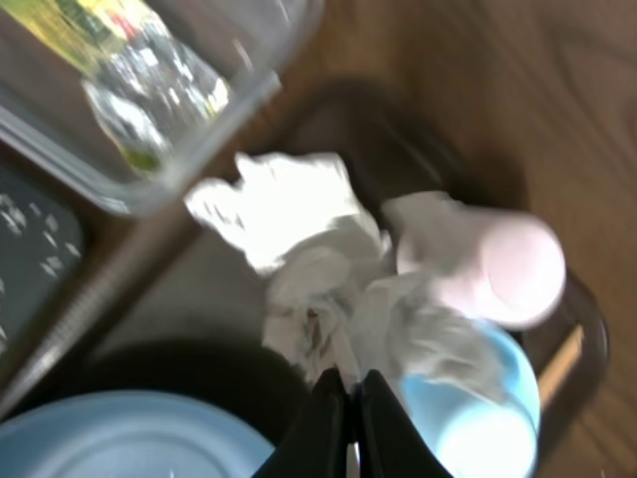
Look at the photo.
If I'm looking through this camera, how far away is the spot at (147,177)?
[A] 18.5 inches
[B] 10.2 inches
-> B
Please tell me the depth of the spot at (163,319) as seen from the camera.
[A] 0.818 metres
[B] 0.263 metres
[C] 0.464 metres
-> B
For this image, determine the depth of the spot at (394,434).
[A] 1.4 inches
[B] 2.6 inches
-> B
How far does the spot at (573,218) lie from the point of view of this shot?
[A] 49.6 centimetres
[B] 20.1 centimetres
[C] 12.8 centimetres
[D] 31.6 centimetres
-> D
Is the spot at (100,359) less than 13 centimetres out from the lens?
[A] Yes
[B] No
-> B
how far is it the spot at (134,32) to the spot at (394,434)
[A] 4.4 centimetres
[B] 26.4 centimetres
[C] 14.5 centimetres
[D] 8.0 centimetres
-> B
